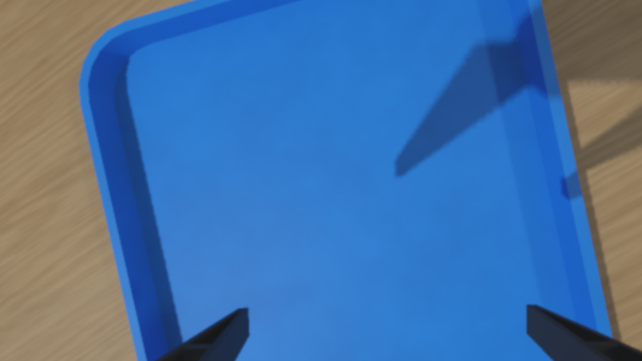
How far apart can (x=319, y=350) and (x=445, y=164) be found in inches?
5.57

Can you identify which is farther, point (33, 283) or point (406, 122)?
point (33, 283)

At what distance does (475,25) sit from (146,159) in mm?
224

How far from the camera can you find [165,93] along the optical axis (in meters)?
0.215

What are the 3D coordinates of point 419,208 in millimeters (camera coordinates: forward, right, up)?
(187, 60, -17)

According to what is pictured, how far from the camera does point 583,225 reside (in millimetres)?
154

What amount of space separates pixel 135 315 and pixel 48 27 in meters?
0.207

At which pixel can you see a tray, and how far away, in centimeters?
[347,181], 19.5 centimeters

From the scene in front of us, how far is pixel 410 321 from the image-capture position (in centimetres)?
19.0

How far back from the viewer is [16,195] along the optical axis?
0.241 metres

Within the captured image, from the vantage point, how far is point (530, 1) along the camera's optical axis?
0.511ft

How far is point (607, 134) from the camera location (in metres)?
0.170

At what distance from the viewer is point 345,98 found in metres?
0.193

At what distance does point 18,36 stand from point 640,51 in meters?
0.400

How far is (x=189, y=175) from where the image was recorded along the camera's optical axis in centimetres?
21.3

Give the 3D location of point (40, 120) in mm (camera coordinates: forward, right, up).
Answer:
(236, -197, 42)
